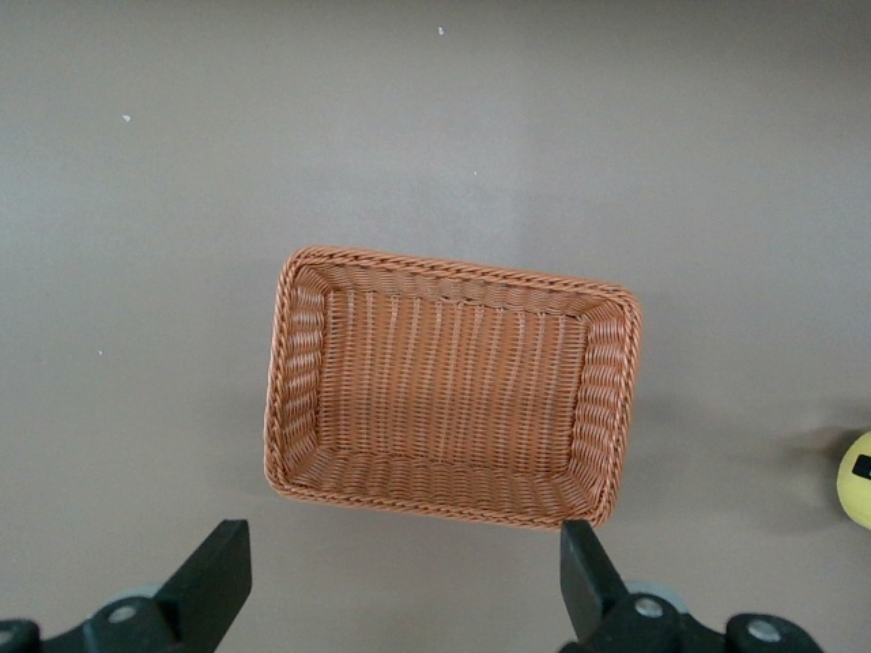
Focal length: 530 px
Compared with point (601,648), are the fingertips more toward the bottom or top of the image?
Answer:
Top.
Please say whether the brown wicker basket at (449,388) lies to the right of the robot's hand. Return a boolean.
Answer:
True
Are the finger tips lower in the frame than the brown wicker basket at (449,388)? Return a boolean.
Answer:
True.
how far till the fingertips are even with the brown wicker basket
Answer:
392 millimetres.
